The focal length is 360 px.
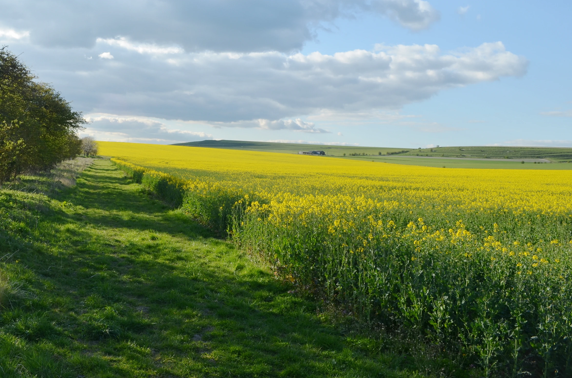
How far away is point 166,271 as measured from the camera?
8.10 m

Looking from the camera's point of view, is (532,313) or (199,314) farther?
(199,314)

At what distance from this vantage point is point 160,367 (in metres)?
4.38

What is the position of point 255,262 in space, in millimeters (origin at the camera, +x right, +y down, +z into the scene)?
(-742, 1820, 8741)

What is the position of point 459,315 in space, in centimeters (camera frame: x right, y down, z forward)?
(217, 159, 445)

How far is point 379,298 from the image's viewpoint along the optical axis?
5.19 metres

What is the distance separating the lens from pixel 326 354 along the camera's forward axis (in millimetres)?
4859

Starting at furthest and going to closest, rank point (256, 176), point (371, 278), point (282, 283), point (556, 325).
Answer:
point (256, 176), point (282, 283), point (371, 278), point (556, 325)

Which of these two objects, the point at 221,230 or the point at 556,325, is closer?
the point at 556,325

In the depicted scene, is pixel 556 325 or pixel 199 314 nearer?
pixel 556 325

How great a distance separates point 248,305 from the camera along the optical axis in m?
6.44

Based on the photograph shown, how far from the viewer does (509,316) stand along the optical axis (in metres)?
4.35

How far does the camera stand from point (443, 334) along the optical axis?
4.50 m

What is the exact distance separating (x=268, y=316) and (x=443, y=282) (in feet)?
9.61

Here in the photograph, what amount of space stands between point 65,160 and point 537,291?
1835 inches

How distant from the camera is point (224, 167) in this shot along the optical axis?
3937cm

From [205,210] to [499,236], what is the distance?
29.8 feet

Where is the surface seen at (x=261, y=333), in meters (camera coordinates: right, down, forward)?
(-0.37, 2.20, 5.40)

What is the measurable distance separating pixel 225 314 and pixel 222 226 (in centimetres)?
602

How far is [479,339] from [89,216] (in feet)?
44.7

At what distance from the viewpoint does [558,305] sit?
4076mm

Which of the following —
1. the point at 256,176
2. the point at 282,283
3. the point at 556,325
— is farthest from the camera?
the point at 256,176

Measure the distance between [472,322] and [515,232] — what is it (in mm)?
7953
